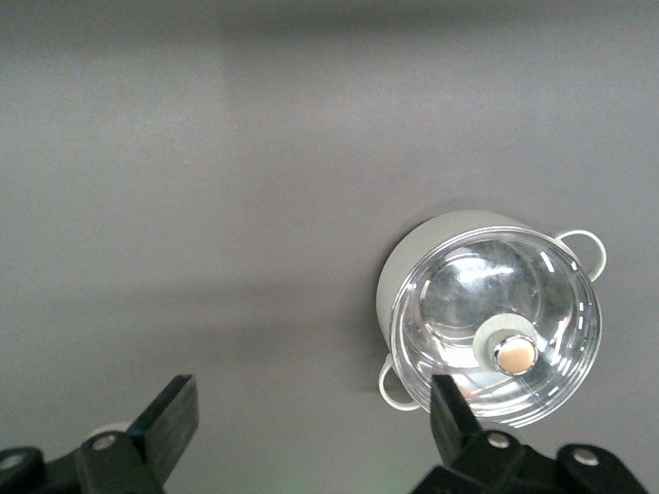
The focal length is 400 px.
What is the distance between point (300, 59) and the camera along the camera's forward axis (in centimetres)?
51.5

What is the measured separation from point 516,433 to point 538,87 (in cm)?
52.5

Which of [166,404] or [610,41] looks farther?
[610,41]

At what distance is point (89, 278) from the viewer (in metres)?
0.576

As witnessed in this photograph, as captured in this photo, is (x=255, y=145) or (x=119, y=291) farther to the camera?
(x=119, y=291)

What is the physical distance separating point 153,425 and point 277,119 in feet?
1.545

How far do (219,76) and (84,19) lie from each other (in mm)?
181

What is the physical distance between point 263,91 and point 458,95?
0.849 ft

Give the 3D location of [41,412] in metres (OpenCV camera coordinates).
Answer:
(-0.457, 0.257, 0.620)

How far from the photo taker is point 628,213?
1.842ft

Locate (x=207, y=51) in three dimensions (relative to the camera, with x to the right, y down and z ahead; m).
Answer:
(-0.161, -0.255, 0.512)

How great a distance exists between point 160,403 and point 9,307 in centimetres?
62.1

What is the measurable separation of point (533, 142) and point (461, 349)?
0.301 m

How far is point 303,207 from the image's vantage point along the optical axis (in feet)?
1.825

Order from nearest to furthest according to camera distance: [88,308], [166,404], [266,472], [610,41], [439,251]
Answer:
[166,404]
[439,251]
[610,41]
[88,308]
[266,472]

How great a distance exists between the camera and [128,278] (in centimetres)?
57.6

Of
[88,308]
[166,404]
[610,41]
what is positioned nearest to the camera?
[166,404]

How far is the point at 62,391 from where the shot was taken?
61.3cm

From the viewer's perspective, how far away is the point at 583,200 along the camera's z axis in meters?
0.557

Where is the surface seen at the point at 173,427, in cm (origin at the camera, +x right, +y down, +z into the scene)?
(-5.3, 5.9, 13.1)

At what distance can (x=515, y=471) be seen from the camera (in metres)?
0.094

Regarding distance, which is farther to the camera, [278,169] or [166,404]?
[278,169]

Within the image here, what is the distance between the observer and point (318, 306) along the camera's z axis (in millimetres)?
588
